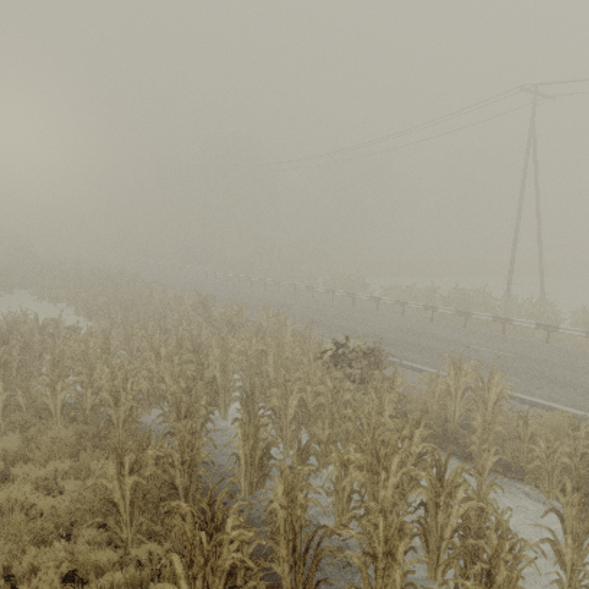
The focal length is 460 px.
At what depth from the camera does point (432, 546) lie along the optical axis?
5908 mm

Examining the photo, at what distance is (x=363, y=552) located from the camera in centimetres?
453

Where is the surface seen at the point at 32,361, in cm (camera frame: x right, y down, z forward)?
(-774, 206, 1391)

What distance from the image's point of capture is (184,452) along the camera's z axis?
6.97 m

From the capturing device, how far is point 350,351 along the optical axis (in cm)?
1191

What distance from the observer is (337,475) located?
262 inches

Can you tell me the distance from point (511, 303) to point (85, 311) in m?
21.6

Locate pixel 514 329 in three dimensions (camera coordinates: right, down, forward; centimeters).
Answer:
(1098, 182, 2245)

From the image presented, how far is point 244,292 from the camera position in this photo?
32986mm

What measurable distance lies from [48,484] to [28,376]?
6.79 meters

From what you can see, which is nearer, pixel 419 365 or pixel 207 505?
pixel 207 505

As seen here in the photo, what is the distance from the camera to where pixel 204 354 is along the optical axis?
1139cm

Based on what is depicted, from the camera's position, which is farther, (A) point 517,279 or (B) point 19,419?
(A) point 517,279

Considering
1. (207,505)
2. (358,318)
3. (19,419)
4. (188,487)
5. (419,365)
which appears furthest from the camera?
(358,318)

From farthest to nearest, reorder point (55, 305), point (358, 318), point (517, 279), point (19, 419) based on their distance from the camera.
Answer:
1. point (517, 279)
2. point (55, 305)
3. point (358, 318)
4. point (19, 419)

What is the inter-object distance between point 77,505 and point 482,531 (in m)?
6.05

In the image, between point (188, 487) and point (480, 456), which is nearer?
point (188, 487)
